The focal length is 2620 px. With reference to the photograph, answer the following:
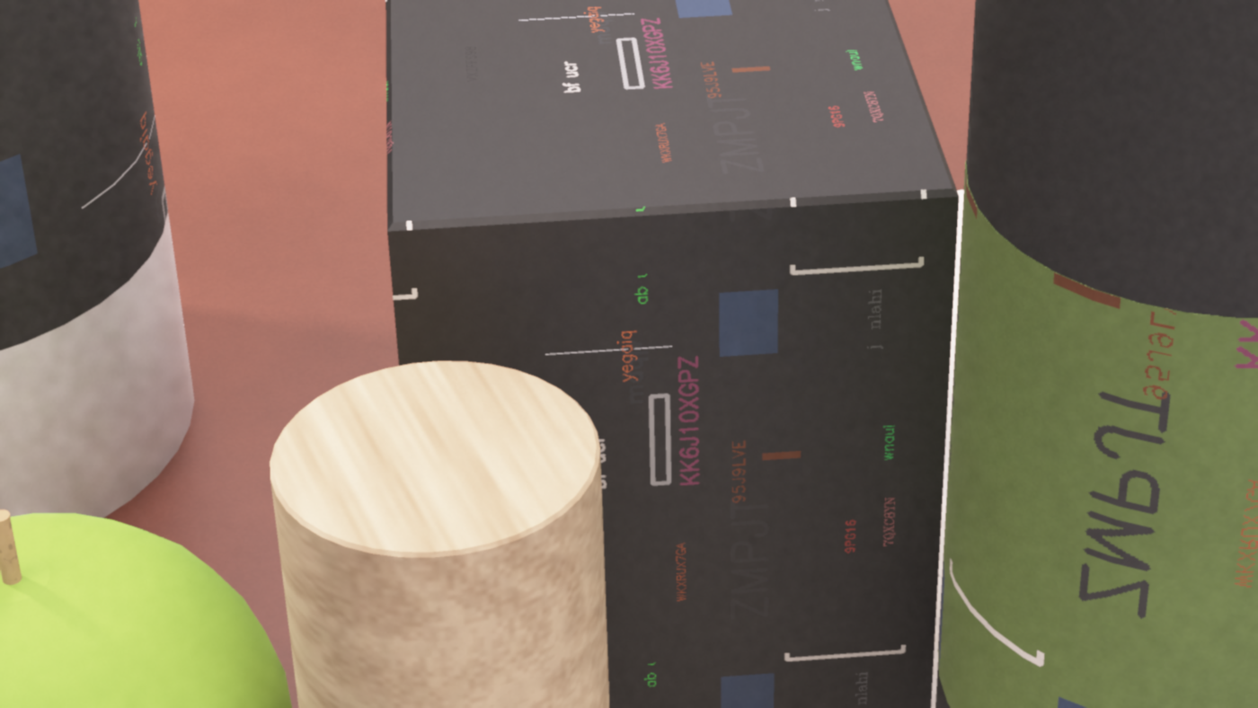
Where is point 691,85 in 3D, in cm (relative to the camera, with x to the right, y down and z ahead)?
(0.9, -3.7, 36.3)

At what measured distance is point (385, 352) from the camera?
48.5 centimetres

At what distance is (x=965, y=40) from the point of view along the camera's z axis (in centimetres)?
58.3

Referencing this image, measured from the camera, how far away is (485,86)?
0.364 m

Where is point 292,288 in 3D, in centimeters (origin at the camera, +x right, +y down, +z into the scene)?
(-6.5, -1.3, 50.4)

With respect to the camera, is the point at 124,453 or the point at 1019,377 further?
the point at 124,453

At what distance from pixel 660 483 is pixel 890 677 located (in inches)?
1.98

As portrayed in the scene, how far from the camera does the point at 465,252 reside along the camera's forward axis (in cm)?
33.7

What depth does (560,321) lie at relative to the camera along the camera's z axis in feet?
1.128

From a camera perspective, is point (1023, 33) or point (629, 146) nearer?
point (1023, 33)

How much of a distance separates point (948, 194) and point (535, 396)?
0.061 meters

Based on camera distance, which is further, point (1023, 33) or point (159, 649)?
point (159, 649)

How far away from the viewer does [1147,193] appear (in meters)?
0.276

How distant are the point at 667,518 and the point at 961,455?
57mm

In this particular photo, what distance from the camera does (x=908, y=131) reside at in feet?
1.151

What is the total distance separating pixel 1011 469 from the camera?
1.011 feet

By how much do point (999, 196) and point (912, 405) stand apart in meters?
0.067

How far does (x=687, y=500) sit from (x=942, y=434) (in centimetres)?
3.6

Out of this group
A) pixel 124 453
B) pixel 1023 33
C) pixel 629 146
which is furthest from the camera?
pixel 124 453

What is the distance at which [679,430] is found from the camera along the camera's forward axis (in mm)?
355

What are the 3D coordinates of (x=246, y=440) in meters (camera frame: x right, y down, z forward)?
(-0.067, 0.015, 0.463)

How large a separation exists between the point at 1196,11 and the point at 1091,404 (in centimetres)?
4.9

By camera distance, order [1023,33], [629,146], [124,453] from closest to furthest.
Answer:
1. [1023,33]
2. [629,146]
3. [124,453]
